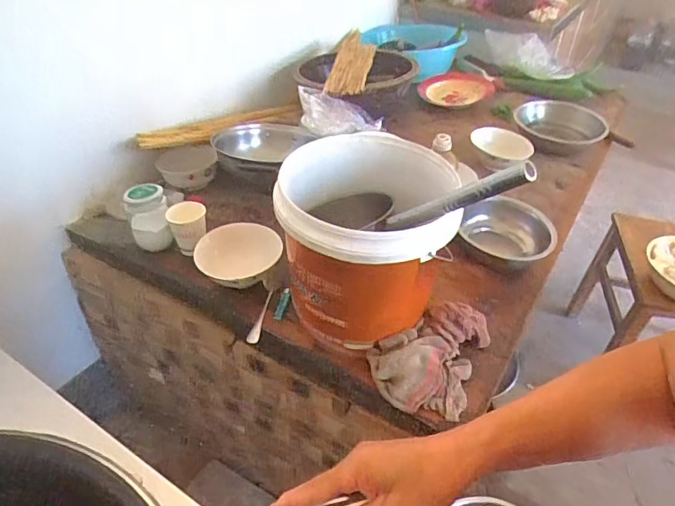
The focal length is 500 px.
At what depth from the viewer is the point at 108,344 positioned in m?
1.243

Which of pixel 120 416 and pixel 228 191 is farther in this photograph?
pixel 120 416

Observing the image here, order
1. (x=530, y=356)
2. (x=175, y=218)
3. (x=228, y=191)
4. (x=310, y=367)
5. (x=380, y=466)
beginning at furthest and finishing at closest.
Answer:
(x=530, y=356), (x=228, y=191), (x=175, y=218), (x=310, y=367), (x=380, y=466)

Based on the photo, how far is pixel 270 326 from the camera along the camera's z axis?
839 millimetres

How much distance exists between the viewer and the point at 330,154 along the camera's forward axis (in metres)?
0.751

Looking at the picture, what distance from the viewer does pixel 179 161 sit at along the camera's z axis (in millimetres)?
1169

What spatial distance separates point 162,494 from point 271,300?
1.256 feet

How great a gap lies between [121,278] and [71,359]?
0.363 meters

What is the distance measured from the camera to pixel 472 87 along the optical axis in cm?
152.9

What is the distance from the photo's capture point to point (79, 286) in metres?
1.176

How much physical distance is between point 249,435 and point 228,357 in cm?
23.8

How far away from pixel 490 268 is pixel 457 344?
20.4 centimetres

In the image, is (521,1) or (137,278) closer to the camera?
(137,278)

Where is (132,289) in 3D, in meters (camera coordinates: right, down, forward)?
(-0.441, 0.078, 1.074)

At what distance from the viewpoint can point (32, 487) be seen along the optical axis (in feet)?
1.907

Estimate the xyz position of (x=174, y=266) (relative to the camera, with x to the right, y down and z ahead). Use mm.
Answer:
(-327, 28, 1005)

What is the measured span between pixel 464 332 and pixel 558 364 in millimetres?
1030

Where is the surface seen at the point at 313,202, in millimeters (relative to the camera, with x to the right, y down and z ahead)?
(-41, -85, 837)

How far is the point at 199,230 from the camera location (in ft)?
3.120

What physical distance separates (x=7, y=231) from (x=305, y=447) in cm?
78.2

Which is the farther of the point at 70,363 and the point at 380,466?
the point at 70,363

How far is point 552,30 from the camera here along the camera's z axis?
1.519 meters

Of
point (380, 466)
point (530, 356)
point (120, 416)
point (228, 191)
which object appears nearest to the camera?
point (380, 466)
